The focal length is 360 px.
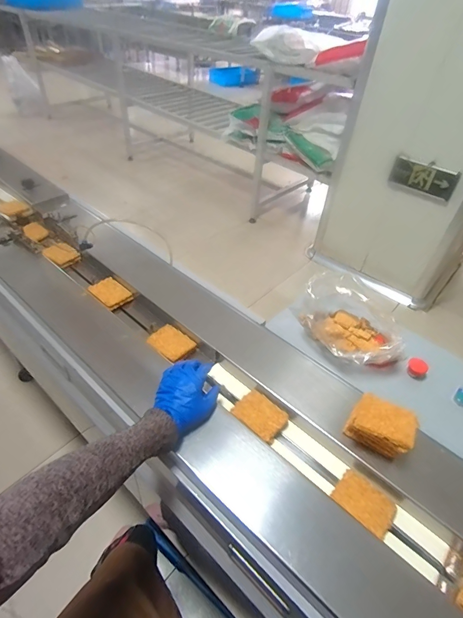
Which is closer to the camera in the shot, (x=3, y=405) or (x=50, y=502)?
(x=50, y=502)

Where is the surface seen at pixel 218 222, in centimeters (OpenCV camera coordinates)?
(-9.5, -63.4, 263.5)

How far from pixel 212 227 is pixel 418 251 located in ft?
4.394

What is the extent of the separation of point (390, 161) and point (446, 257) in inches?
22.99

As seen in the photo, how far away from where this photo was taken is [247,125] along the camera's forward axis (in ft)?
7.985

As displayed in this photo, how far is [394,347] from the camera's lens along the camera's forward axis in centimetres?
73.4

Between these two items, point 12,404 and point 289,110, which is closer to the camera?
point 12,404

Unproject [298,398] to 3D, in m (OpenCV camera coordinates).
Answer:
(0.134, 0.178, 0.718)

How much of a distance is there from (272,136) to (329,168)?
0.448m

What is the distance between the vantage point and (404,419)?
1.916 ft

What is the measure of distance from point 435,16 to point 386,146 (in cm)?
53.2

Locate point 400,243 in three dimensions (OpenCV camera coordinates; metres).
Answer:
(0.954, -0.371, 2.037)

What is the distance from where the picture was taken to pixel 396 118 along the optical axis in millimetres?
1805

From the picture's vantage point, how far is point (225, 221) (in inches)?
103.64

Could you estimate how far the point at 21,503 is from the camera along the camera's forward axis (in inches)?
14.01

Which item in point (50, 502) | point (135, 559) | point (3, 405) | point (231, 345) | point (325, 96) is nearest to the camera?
point (50, 502)

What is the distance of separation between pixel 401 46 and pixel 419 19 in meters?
0.109

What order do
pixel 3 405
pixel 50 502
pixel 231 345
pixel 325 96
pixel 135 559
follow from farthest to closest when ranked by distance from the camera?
pixel 325 96
pixel 3 405
pixel 231 345
pixel 135 559
pixel 50 502

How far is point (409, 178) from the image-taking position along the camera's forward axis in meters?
1.823

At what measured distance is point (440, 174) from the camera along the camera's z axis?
5.660ft

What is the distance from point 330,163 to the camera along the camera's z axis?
2147mm

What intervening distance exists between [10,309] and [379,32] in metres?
2.194

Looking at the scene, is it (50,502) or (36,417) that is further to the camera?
(36,417)
